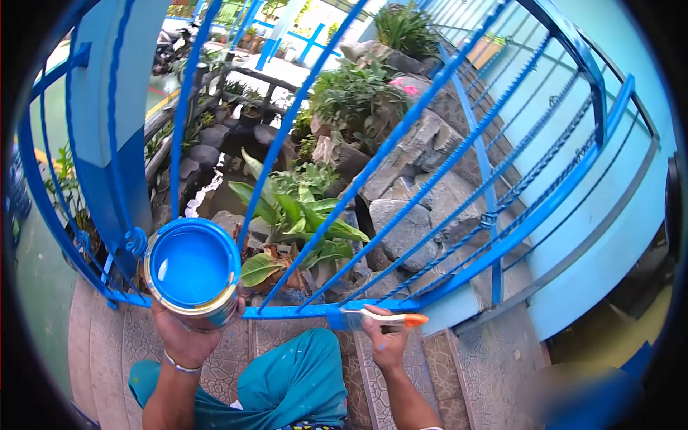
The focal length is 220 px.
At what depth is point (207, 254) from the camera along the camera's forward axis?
19.3cm

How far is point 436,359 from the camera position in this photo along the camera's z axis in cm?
66.4

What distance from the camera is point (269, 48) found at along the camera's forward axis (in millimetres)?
7840

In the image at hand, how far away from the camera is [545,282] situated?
0.46 m

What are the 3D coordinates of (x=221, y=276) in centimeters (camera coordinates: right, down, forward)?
(-12.7, 6.9, 19.0)

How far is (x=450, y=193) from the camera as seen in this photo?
796mm

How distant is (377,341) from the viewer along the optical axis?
31.2 centimetres

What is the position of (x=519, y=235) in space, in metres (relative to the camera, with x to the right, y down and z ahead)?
(0.597, 0.095, 0.584)

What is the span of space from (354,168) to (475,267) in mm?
873

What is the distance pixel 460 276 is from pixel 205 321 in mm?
777

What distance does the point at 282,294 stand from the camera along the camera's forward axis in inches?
31.54

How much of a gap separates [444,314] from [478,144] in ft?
2.37

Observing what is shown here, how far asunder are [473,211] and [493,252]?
175mm

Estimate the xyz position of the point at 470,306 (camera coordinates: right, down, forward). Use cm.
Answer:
(44.8, 35.6, 64.6)

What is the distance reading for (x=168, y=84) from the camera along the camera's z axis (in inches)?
123.89

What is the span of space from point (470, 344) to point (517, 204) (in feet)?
3.50

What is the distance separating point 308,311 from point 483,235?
2.636 ft

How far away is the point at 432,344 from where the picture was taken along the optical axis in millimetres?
706
